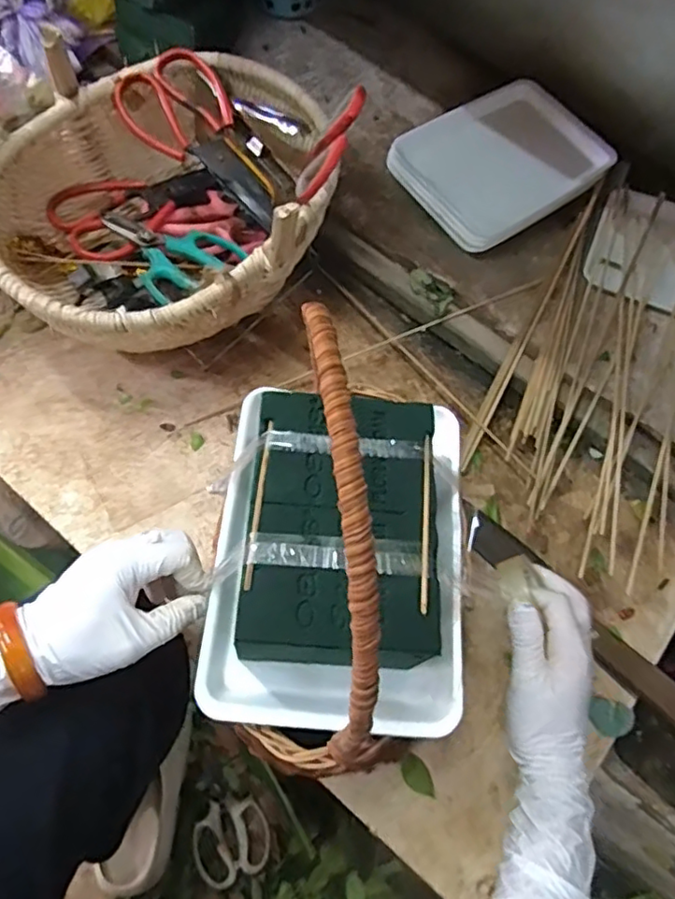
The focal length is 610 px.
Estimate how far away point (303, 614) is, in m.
0.338
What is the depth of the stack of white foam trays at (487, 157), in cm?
69.9
